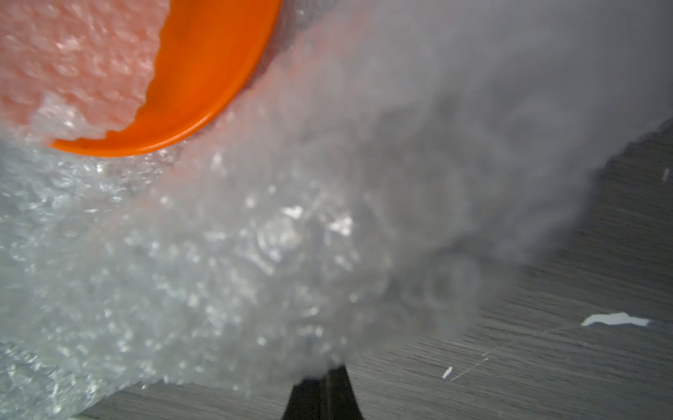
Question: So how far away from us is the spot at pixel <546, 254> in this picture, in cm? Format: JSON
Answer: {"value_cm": 11.8}

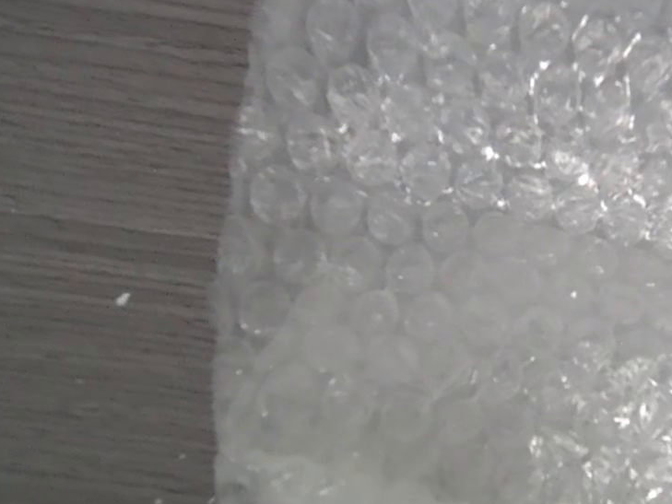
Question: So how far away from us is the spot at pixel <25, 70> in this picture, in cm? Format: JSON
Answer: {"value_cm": 15.8}

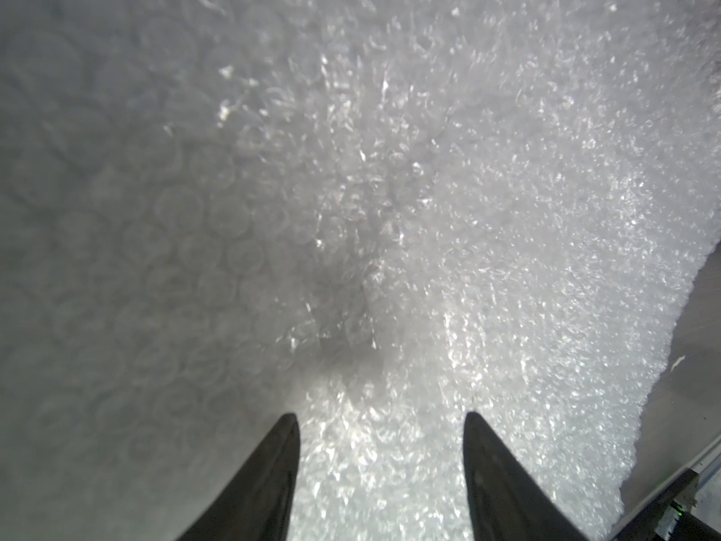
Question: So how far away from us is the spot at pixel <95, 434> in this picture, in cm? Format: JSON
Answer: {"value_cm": 8.4}

